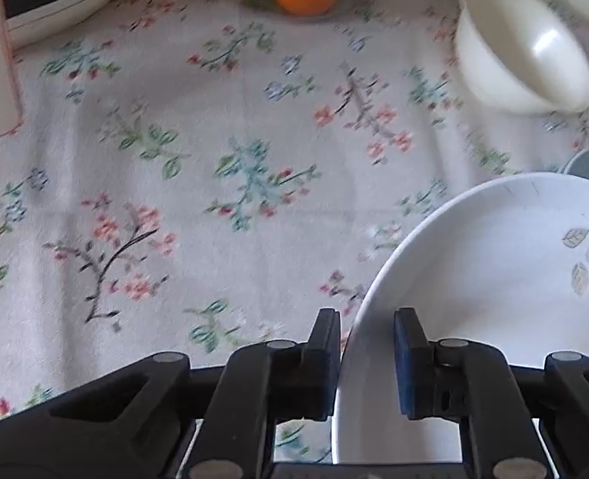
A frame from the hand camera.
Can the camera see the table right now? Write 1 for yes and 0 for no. 1
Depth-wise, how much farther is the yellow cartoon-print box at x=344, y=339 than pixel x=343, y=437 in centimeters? yellow cartoon-print box not found
